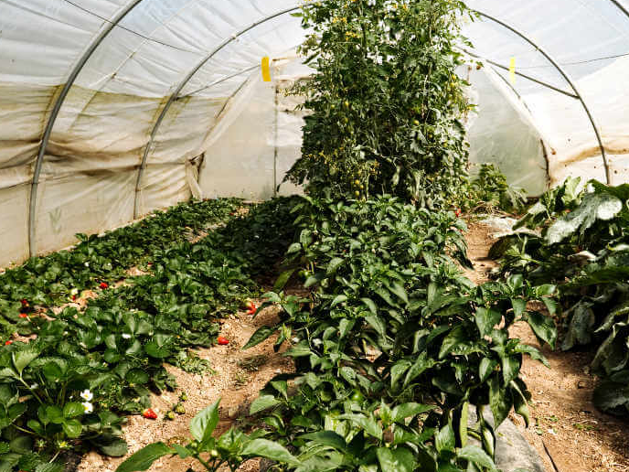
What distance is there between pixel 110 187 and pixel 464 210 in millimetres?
5080

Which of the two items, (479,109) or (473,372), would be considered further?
(479,109)

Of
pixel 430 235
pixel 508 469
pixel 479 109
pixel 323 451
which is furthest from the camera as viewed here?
pixel 479 109

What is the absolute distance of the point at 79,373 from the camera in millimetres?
2757

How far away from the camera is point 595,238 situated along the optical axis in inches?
185

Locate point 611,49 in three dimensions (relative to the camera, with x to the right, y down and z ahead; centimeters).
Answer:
(326, -204, 592)

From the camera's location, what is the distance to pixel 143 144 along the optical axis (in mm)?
8666

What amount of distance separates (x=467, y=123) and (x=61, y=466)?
26.9ft

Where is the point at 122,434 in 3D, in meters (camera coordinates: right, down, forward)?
(-0.99, 1.05, 3.15)

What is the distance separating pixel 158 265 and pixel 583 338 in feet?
11.8

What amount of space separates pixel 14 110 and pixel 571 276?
514 centimetres

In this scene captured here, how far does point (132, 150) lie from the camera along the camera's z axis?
8.40 meters

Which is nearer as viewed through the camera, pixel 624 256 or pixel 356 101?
pixel 624 256

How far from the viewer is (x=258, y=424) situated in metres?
3.06

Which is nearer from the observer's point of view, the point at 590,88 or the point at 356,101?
the point at 356,101

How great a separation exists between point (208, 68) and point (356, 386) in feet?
23.6

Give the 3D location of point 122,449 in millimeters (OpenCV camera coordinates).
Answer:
(-927, 1053, 2923)

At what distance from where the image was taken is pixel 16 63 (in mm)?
5123

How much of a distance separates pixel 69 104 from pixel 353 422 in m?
5.49

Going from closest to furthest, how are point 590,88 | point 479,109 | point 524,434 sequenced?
point 524,434, point 590,88, point 479,109

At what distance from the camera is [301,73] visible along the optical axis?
1028cm

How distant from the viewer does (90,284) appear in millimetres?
5477

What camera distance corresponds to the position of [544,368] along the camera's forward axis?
3.70 m
